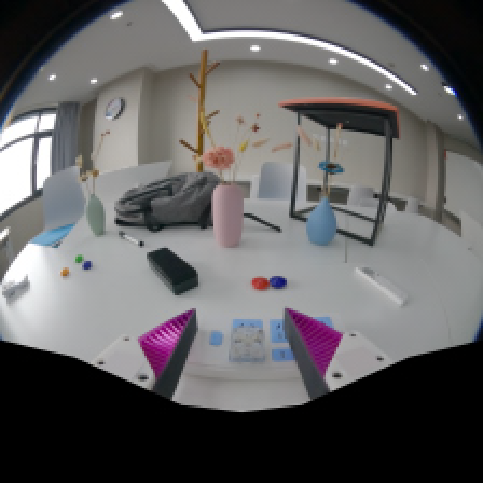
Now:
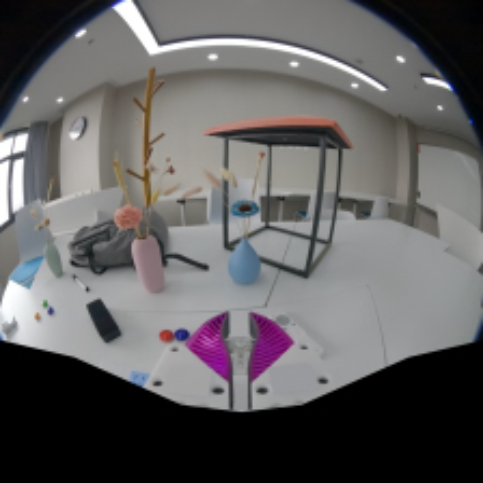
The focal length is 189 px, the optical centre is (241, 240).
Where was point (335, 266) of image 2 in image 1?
[390, 241]
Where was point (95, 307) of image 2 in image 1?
[161, 255]
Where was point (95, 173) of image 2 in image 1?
[133, 152]
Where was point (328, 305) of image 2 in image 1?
[396, 267]
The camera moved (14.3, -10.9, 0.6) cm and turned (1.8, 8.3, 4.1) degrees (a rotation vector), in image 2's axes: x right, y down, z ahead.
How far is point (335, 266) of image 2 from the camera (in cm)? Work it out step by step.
In image 1: (390, 241)
Lens distortion: too large to triangulate
Depth by eye ≈ 61.8 cm
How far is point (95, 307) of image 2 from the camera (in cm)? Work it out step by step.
In image 1: (161, 255)
Lens distortion: too large to triangulate
Depth by eye ≈ 33.2 cm
